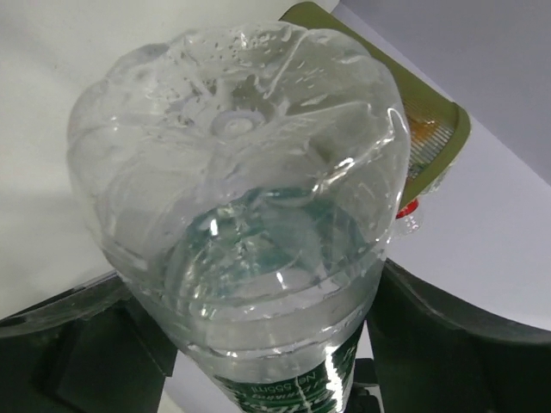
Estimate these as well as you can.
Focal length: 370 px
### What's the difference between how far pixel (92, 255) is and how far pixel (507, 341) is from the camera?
roughly 46.8 centimetres

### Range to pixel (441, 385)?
roughly 7.2 centimetres

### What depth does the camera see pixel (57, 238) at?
roughly 37.6 centimetres

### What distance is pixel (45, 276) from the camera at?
roughly 41.8 centimetres

